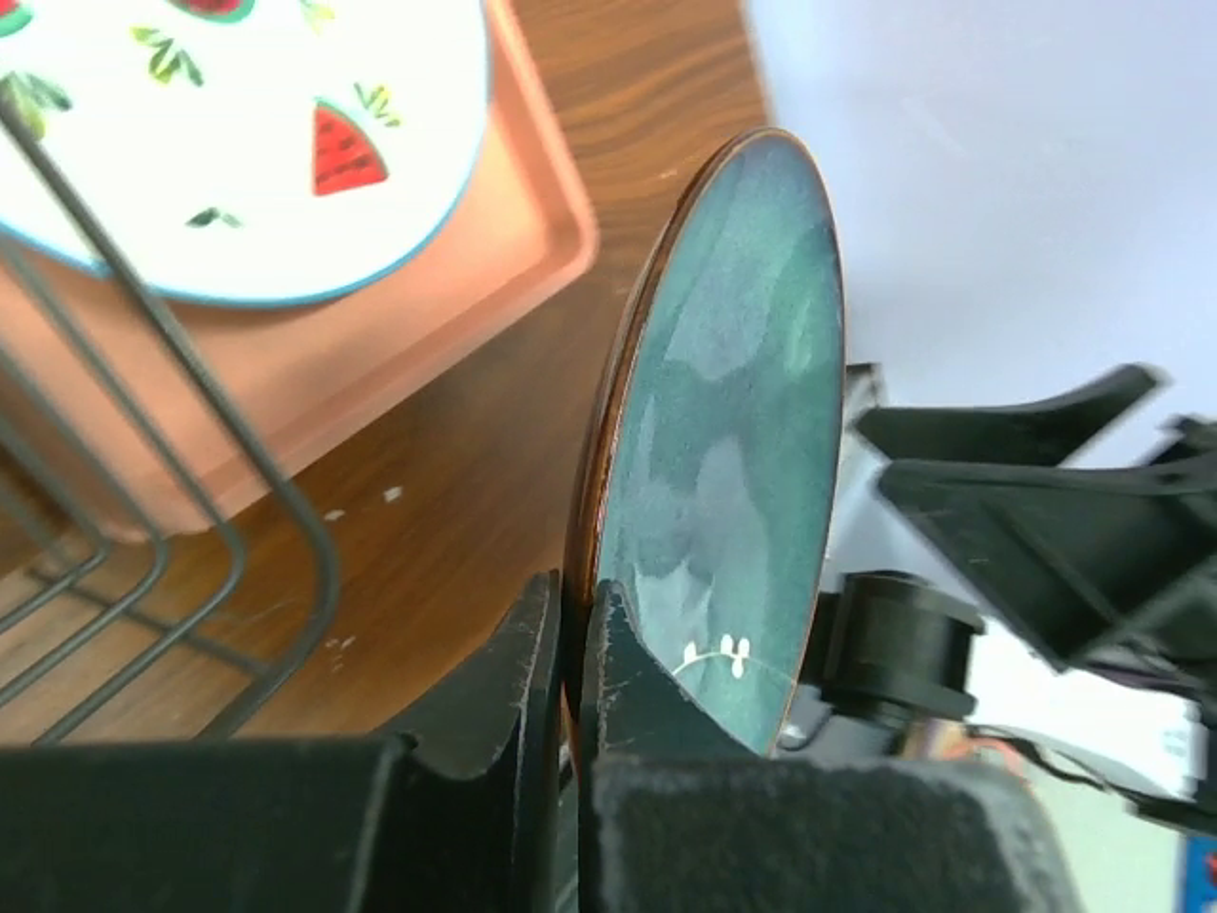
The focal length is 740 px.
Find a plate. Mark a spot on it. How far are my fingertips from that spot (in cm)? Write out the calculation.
Where the fingertips would meet: at (579, 585), depth ≈ 14.8 cm
Plate: at (269, 151), depth ≈ 24.0 cm
Ahead = object depth - fingertip depth = 24.0 - 14.8 = 9.2 cm
Right of the fingertips ≈ -10.7 cm
Down from the fingertips ≈ -12.6 cm
Total distance = √(ahead² + right² + down²) = √(9.2² + (-10.7)² + (-12.6)²) = 18.9 cm
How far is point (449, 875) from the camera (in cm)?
4.6
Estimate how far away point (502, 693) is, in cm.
8.4
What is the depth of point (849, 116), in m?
0.574
